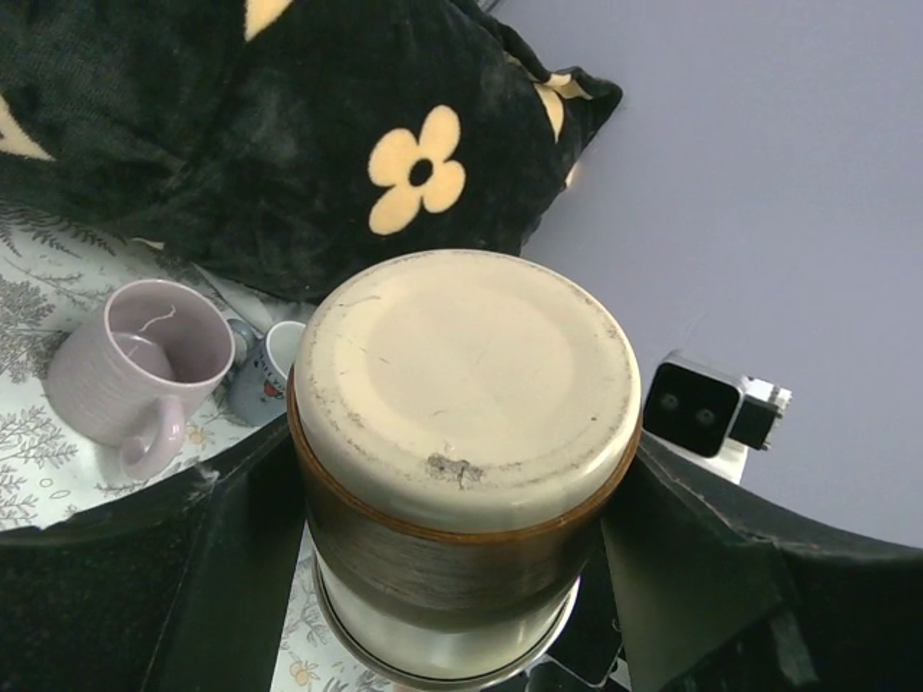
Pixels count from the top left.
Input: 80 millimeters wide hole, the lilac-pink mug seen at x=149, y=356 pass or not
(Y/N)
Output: N.
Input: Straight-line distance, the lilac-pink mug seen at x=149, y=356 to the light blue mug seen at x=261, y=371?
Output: 97 millimeters.
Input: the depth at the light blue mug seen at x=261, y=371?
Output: 449 millimeters.
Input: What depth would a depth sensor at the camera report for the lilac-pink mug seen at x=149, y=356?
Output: 456 millimeters.
